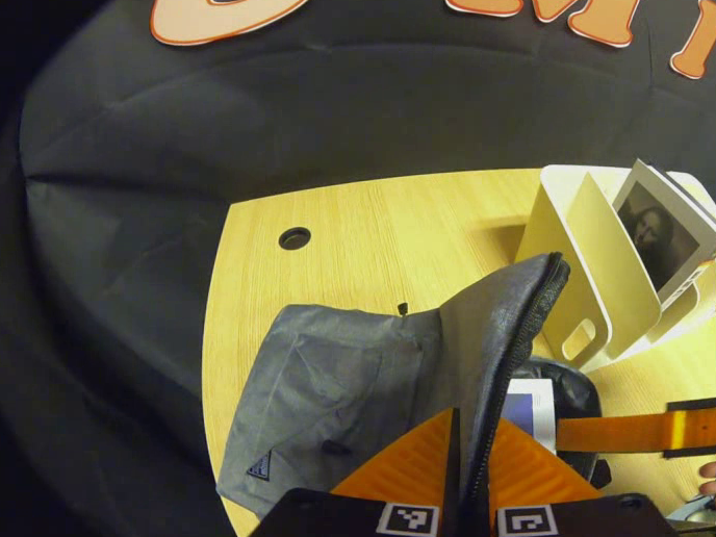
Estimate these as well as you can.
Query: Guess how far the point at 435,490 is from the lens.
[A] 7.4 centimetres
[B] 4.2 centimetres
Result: A
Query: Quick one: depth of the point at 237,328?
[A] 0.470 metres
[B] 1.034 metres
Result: A
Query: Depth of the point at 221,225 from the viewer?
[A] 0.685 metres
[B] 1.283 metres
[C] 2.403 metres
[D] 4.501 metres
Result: A
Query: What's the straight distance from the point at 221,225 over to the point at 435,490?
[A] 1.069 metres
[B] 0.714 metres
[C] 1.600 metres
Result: B
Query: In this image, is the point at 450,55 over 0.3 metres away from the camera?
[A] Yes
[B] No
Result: A
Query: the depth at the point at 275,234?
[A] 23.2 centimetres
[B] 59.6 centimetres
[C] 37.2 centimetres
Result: B
